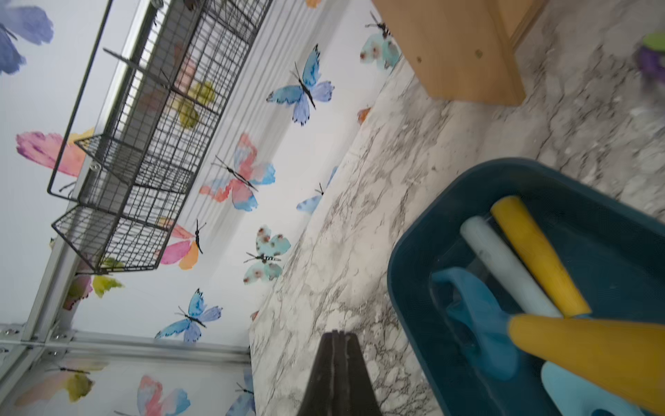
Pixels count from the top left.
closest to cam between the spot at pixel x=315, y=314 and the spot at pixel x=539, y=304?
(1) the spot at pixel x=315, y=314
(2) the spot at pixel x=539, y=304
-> 2
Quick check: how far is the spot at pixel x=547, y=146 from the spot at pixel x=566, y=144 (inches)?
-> 0.5 inches
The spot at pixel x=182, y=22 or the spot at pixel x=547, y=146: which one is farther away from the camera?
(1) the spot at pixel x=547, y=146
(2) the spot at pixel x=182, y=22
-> 2
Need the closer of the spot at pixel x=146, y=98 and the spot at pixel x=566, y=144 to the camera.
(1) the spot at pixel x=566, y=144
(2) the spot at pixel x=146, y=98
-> 1
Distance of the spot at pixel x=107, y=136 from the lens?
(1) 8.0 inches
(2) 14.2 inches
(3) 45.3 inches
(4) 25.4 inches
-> 2
